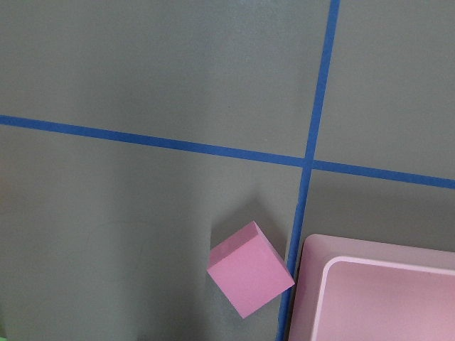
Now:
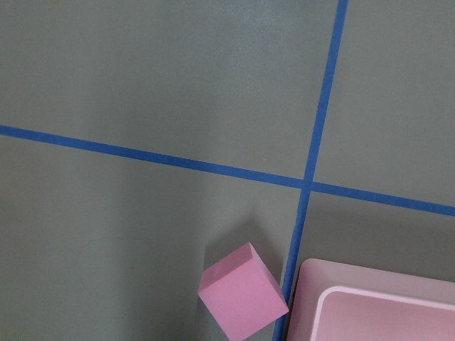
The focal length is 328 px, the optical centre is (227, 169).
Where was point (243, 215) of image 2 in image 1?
[247, 195]
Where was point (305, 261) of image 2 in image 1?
[308, 236]
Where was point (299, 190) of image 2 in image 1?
[300, 168]
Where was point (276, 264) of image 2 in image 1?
[280, 241]
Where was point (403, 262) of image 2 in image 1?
[403, 234]
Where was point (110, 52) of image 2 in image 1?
[109, 38]
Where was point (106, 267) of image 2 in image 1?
[116, 250]
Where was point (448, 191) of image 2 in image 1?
[445, 164]
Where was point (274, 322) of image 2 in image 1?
[280, 296]
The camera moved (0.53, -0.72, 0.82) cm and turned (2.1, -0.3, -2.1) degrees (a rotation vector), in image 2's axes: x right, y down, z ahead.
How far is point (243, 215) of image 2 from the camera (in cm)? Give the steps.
In image 1: (247, 195)
Lens distortion: small
Without the rotation = (247, 195) rotated by (-2.1, 0.3, 2.1) degrees = (248, 208)
Disparity in y = 208 − 215 = -7 px, too small to triangulate
Depth by eye ≈ 35.5 cm
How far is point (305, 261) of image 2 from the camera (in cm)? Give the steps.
In image 1: (308, 236)
Lens distortion: small
Without the rotation = (308, 236) rotated by (-2.1, 0.3, 2.1) degrees = (308, 252)
Disparity in y = 252 − 261 = -9 px, too small to triangulate
Depth by eye ≈ 35.0 cm
